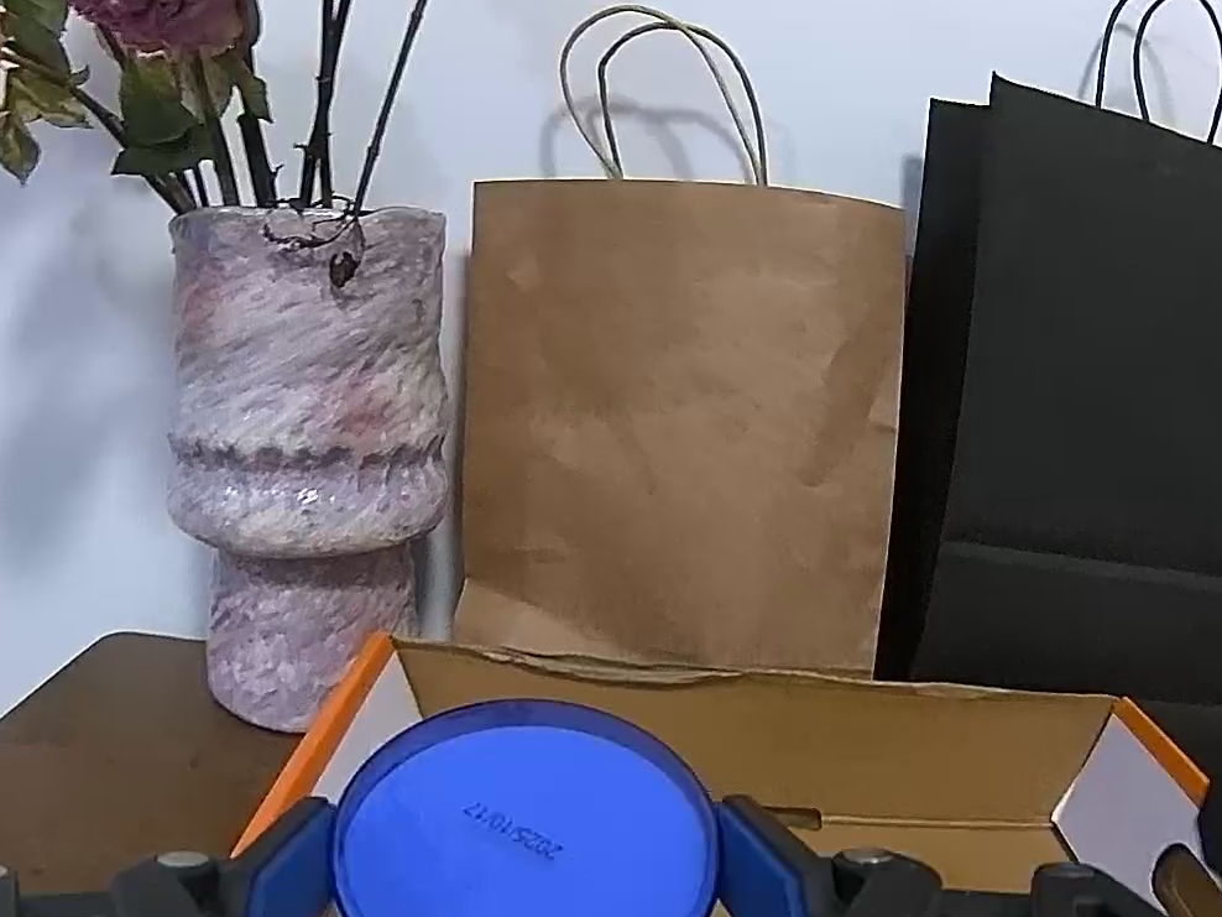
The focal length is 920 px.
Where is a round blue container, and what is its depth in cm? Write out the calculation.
Location: (523, 854)
Endpoints: (334, 880), (716, 880)
Span in pixels = 716 - 334 = 382 px
Real span ~ 5.9 cm
Depth = focal length * real span / span in pixels = 920 * 5.9 / 382 = 14.2 cm
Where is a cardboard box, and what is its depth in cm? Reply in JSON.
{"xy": [991, 787], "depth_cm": 36.7}
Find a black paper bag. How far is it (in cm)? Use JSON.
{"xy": [1155, 329], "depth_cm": 31.9}
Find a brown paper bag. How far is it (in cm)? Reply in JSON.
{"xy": [682, 357], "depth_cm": 39.7}
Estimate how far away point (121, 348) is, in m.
0.494
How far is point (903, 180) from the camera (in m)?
0.407
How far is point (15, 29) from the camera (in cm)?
31.8
